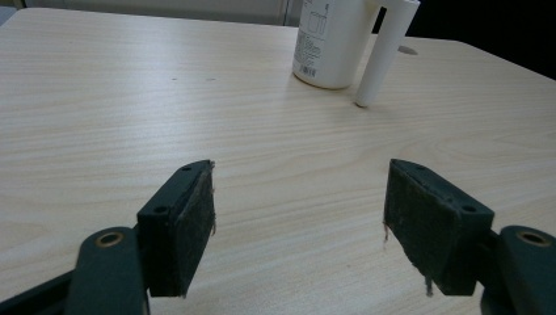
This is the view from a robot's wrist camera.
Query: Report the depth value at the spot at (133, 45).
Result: Estimated at 30.1 cm.
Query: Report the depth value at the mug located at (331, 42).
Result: Estimated at 26.6 cm.
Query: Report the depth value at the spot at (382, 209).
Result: Estimated at 17.5 cm.
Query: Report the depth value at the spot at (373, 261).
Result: Estimated at 14.5 cm.
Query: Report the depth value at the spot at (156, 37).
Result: Estimated at 33.3 cm.
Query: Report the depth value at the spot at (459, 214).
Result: Estimated at 6.9 cm.
